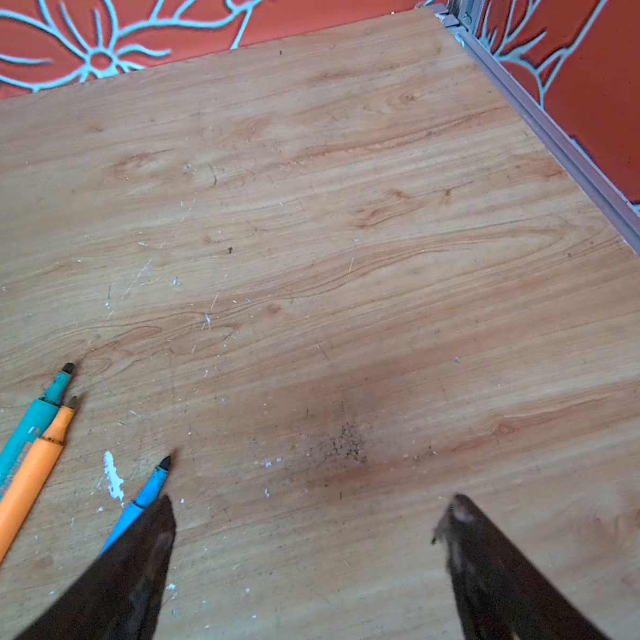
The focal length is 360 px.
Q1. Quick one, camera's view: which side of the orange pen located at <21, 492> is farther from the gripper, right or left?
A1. Left

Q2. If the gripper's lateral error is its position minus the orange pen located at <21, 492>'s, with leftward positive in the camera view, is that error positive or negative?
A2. Negative

